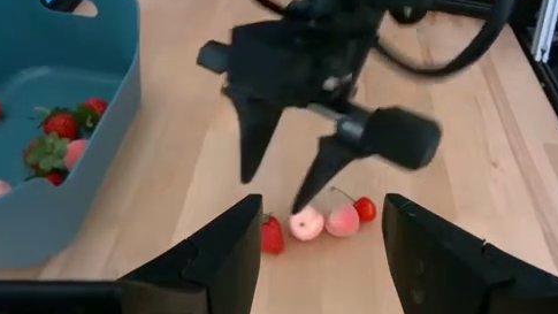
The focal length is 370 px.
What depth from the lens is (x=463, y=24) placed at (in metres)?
0.639

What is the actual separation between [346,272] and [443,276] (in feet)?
0.938

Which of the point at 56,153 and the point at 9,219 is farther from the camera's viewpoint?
the point at 56,153

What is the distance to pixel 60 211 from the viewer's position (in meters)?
0.290

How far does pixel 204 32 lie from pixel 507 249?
47.2cm

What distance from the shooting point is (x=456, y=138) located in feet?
1.517

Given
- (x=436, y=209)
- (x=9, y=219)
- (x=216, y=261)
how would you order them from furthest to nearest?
1. (x=436, y=209)
2. (x=9, y=219)
3. (x=216, y=261)

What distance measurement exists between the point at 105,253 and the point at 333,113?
233mm

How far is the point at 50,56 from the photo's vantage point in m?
0.445

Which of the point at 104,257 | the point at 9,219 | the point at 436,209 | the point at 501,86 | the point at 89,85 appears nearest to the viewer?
the point at 9,219

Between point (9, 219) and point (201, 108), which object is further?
point (201, 108)

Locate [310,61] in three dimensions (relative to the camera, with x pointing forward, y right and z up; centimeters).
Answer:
(19.8, 1.7, 5.1)

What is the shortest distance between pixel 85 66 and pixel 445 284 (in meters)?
0.482

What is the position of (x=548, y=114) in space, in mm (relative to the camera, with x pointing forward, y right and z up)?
(513, 384, 61)

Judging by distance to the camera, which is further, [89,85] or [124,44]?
[89,85]

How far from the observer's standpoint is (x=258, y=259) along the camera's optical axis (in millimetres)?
98

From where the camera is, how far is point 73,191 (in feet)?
0.973

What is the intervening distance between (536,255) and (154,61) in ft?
1.635

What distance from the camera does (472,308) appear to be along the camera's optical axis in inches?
2.39

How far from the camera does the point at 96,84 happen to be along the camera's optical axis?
450 millimetres

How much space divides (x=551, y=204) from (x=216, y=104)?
1.337ft

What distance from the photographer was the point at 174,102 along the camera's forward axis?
450 mm

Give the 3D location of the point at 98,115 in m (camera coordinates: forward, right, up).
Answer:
(0.391, -0.188, 0.043)
